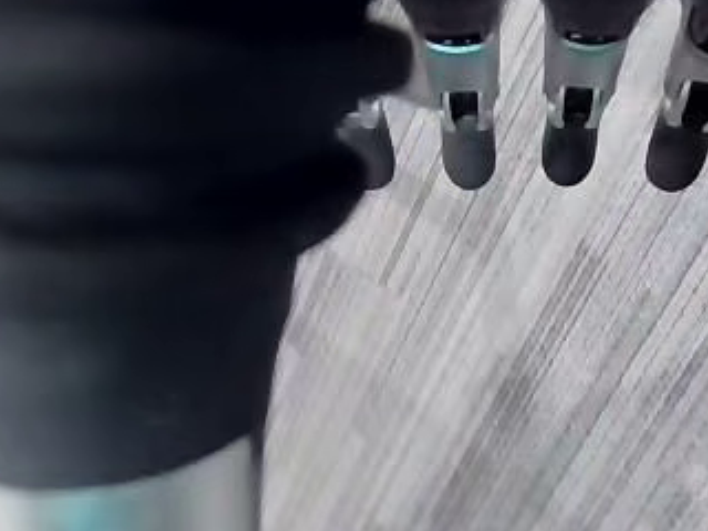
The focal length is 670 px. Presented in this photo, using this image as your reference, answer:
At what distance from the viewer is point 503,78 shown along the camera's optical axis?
0.628 m

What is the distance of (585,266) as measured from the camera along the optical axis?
1.945ft

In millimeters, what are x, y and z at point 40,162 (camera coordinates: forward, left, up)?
(54, 22, 7)

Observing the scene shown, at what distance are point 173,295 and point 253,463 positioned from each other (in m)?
0.027

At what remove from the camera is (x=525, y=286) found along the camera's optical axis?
24.66 inches

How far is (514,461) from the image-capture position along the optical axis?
637 millimetres

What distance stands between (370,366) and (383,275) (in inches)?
3.94

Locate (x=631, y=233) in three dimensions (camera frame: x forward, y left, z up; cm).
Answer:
(56.9, -24.6, 2.9)

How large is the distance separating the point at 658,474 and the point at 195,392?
1.971 feet

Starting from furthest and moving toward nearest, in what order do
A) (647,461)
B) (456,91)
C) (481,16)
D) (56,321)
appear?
(647,461) → (456,91) → (481,16) → (56,321)

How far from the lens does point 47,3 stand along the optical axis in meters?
0.048

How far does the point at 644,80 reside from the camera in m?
0.561

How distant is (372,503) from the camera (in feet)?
2.392

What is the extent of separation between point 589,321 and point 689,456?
0.149 m

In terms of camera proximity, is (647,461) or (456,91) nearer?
(456,91)

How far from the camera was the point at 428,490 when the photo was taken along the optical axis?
691 mm

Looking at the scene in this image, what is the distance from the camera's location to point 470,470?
2.176 feet

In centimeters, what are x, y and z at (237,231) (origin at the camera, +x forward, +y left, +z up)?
(6.0, 1.0, 0.3)

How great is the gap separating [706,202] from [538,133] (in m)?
0.164

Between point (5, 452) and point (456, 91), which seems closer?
point (5, 452)

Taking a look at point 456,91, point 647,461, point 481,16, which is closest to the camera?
point 481,16

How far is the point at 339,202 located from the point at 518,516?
64.7cm
